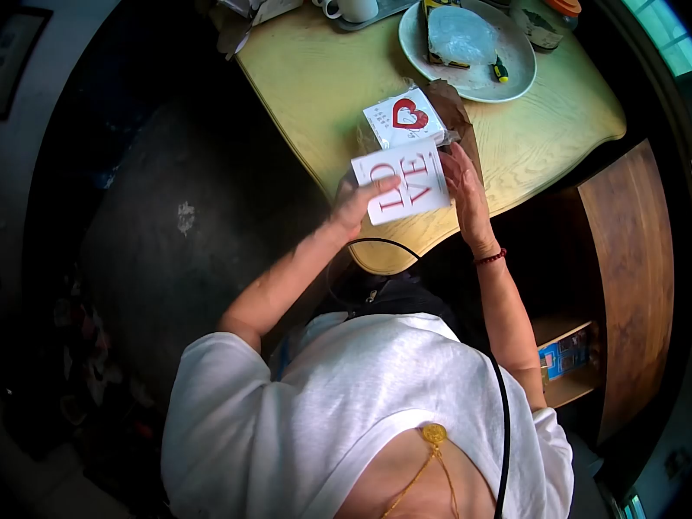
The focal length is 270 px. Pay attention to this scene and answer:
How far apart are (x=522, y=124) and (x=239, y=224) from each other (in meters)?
1.44

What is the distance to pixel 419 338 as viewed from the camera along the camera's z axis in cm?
26.5

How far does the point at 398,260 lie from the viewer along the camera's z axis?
0.53 metres

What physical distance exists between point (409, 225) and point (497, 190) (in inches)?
7.86

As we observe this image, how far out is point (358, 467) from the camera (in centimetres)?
14.1

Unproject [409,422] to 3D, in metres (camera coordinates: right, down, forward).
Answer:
(0.053, 0.137, 0.189)

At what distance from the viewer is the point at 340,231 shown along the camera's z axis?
349mm

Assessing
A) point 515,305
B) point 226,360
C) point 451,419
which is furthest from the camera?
point 515,305

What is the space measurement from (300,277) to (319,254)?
0.135 ft

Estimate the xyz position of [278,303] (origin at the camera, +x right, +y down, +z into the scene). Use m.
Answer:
(-0.092, 0.060, 0.357)

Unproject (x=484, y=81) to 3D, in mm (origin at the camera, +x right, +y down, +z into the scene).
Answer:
(296, -377, 417)

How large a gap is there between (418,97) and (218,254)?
58.43 inches

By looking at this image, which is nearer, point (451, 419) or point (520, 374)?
point (451, 419)

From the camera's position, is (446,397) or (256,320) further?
(256,320)

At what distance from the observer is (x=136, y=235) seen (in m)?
1.64

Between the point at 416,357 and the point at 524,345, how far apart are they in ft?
0.63

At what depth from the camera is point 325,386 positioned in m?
0.19

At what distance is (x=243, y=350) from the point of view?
260mm

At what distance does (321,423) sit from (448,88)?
528mm

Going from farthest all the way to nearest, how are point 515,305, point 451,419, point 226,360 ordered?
point 515,305 → point 226,360 → point 451,419

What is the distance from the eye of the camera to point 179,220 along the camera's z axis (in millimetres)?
1547

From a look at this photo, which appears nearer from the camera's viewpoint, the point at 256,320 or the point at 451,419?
the point at 451,419

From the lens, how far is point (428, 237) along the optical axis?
19.99 inches
